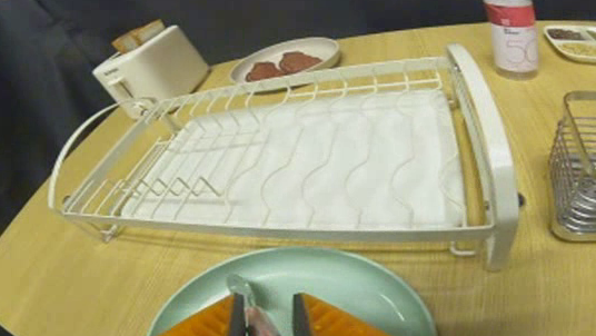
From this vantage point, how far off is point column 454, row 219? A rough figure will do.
28 cm

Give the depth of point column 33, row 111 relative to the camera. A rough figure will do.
82 cm

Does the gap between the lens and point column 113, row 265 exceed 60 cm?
no

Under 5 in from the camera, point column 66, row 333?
no

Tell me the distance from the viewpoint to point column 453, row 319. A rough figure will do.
21 cm

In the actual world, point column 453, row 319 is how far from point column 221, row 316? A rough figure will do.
18 cm

